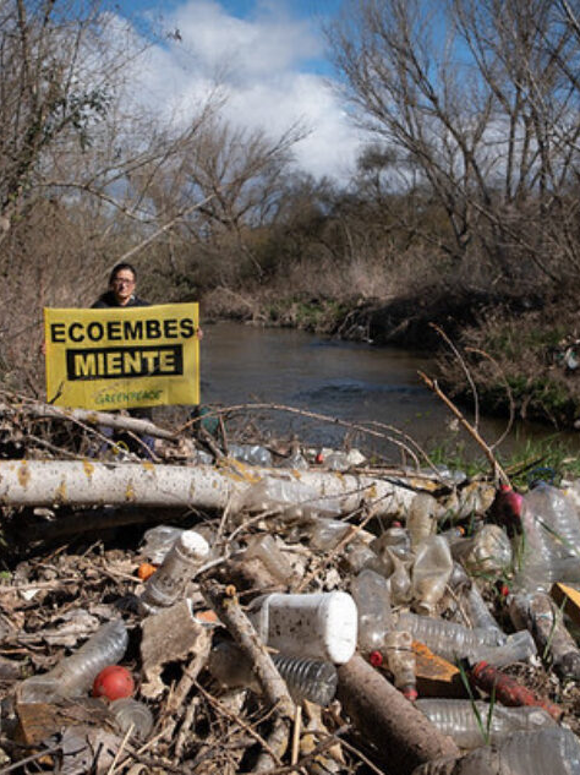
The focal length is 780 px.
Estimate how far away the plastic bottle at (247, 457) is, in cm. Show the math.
Edges: (228, 452), (272, 458)
Actual span ≈ 30.2 cm
Span in the image = √((272 − 228)² + (458 − 452)²) = 44 px
Distance = focal length × actual span / span in the image = 780 × 30.2 / 44 = 535.4 cm
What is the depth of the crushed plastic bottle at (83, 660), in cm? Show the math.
Edges: (18, 702), (127, 625)
Actual span ≈ 42.5 cm
Span in the image = √((127 − 18)² + (702 − 625)²) = 133 px
Distance = focal length × actual span / span in the image = 780 × 42.5 / 133 = 249.2 cm
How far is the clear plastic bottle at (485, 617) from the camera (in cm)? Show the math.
Edges: (464, 585), (499, 644)
Actual span ≈ 27.5 cm
Span in the image = √((499 − 464)² + (644 − 585)²) = 69 px
Distance = focal length × actual span / span in the image = 780 × 27.5 / 69 = 310.9 cm
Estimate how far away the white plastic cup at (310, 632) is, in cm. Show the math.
Edges: (249, 619), (359, 619)
Actual span ≈ 34.2 cm
Span in the image = 359 − 249 = 110 px
Distance = focal length × actual span / span in the image = 780 × 34.2 / 110 = 242.5 cm
